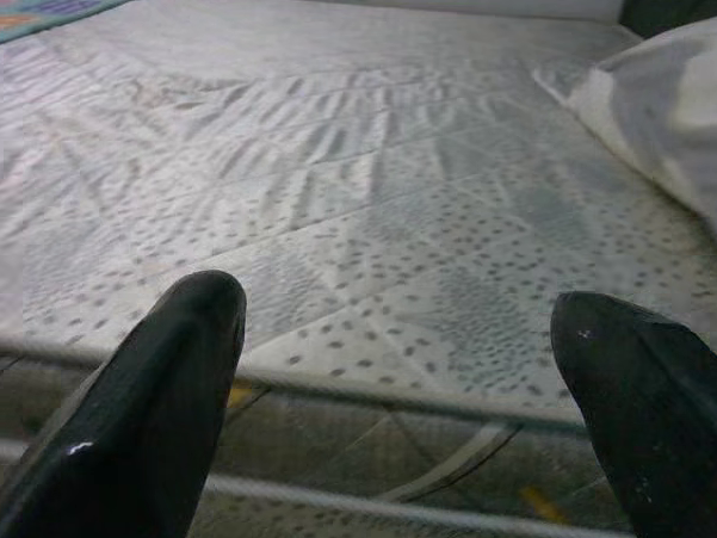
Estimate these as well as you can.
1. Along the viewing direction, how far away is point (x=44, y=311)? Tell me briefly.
31.9 cm from the camera.
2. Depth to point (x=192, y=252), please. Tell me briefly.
Approximately 37.7 cm.
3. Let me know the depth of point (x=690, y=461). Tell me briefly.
About 6.1 cm.
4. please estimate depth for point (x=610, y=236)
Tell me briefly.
Point (x=610, y=236) sits about 43.9 cm away.
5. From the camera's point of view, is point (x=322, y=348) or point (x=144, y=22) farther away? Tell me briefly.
Point (x=144, y=22) is the farther one.
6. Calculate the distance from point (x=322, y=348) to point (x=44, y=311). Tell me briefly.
Looks like 18.2 cm.
